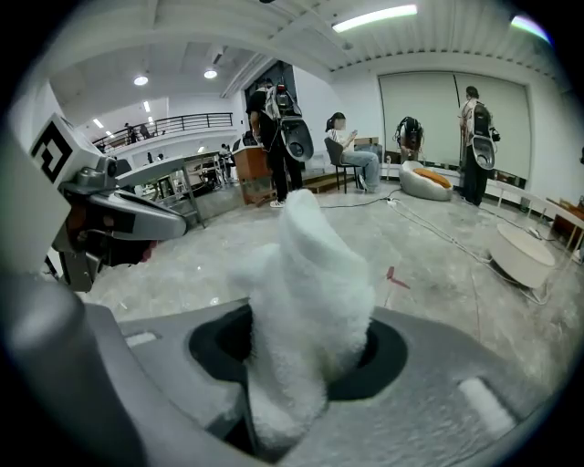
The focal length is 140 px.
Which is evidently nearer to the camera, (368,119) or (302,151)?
(302,151)

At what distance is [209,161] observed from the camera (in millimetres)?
3452

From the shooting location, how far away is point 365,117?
2545mm

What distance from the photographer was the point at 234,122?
6.038 metres

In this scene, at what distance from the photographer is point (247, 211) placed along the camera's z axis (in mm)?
1701

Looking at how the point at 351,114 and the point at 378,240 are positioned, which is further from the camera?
the point at 351,114

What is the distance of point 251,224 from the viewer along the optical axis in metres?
1.262

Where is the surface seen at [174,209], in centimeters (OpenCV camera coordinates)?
(-148.0, -23.6, 137.4)

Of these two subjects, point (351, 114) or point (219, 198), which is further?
point (351, 114)

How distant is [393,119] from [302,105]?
264.6 cm

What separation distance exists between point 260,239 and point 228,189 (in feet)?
4.052

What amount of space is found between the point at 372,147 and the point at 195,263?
330.2cm

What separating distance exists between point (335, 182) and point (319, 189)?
19.86 inches

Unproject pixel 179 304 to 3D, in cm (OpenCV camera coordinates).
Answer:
(-53.7, 35.1, 48.2)

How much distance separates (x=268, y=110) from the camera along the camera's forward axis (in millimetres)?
1086

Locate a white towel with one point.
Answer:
[307,311]

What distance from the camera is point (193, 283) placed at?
2.012ft

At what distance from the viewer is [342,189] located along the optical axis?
2242 mm
